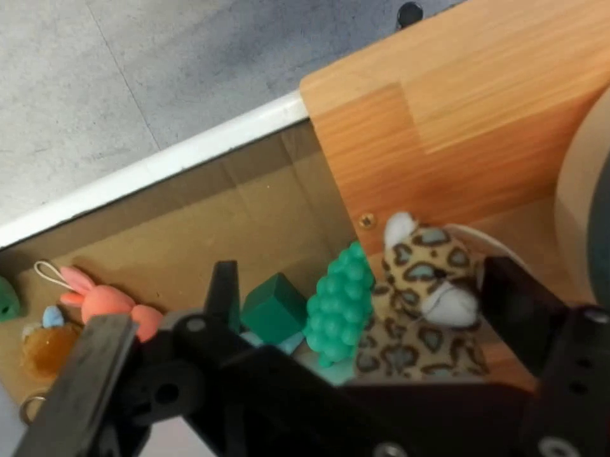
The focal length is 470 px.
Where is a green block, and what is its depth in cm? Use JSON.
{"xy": [274, 311], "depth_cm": 28.6}
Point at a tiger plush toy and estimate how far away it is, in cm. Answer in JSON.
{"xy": [418, 344], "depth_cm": 16.1}
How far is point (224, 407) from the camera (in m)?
0.096
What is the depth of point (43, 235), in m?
0.326
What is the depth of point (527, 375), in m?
0.186
